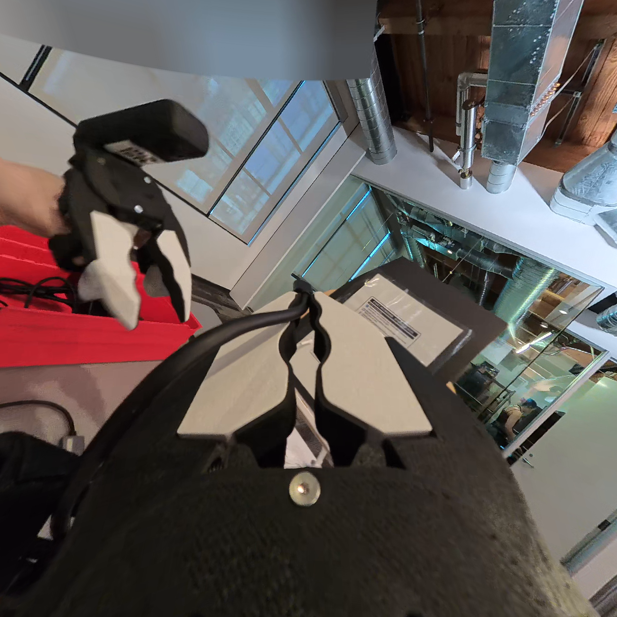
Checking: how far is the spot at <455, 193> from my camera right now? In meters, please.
2.765 m

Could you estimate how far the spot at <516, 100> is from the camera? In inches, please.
66.3 in

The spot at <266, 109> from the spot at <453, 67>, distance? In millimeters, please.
1914 mm

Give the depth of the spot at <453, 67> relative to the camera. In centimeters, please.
255.3 cm

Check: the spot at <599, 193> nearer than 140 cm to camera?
No

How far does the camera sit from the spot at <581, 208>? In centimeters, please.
206.9 cm

